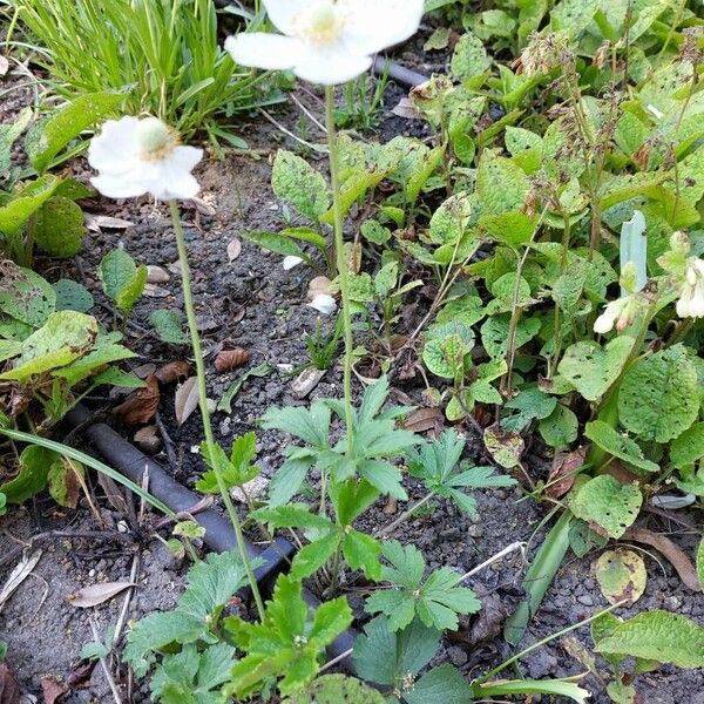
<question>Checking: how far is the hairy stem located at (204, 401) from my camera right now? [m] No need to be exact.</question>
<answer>Roughly 0.57m.</answer>
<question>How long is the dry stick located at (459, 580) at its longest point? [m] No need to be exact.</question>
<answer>close to 0.13m</answer>
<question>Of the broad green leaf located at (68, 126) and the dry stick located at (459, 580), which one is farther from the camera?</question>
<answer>The broad green leaf sits farther back.</answer>
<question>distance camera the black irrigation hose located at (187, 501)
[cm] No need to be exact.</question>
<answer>Roughly 72cm from the viewpoint.</answer>
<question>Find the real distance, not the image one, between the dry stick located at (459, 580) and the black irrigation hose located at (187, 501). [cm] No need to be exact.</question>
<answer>I get 17cm.</answer>
